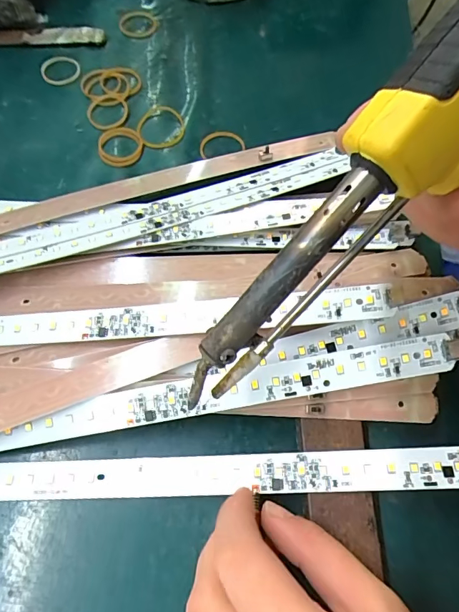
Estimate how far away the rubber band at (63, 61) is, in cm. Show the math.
Endpoints: (39, 71), (81, 71)
Physical span ≈ 3.2 cm
Span in pixels = 81 - 39 = 42 px
Focal length ≈ 430 px
Distance = focal length · physical span / span in pixels = 430 · 3.2 / 42 = 32.8 cm
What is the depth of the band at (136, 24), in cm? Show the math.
Endpoints: (118, 24), (159, 24)
Physical span ≈ 3.4 cm
Span in pixels = 159 - 118 = 41 px
Distance = focal length · physical span / span in pixels = 430 · 3.4 / 41 = 35.7 cm
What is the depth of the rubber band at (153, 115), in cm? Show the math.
Endpoints: (136, 127), (185, 127)
Physical span ≈ 3.5 cm
Span in pixels = 185 - 136 = 49 px
Distance = focal length · physical span / span in pixels = 430 · 3.5 / 49 = 30.7 cm
